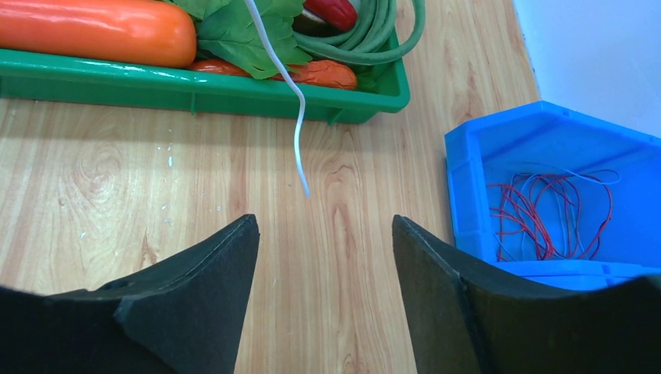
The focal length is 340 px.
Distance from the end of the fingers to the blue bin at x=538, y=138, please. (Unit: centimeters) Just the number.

30.0

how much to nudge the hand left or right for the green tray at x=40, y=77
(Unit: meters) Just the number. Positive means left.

0.169

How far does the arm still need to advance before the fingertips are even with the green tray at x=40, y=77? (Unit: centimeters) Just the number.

9.7

